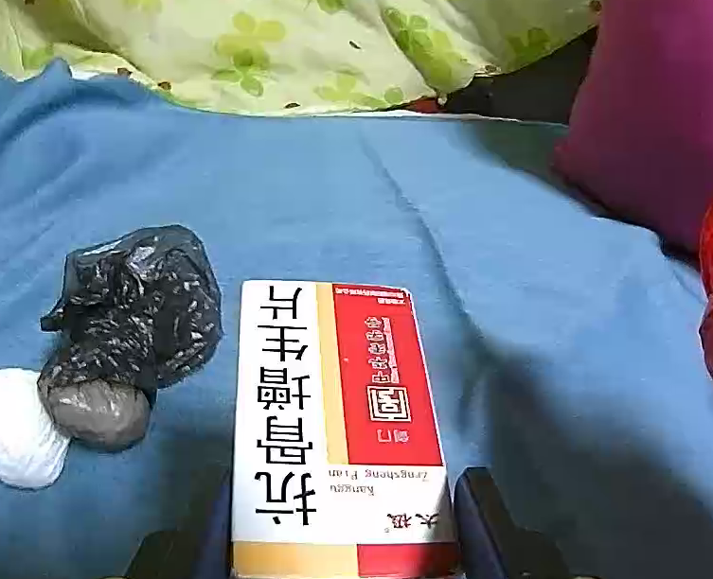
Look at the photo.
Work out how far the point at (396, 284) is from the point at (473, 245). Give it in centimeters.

8.1 centimeters

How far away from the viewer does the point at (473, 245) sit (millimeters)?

420 millimeters

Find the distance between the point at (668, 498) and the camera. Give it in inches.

9.7 inches

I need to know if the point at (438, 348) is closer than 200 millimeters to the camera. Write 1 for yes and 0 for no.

0

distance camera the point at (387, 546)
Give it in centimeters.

10.5 centimeters

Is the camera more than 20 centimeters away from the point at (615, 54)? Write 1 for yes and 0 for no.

1

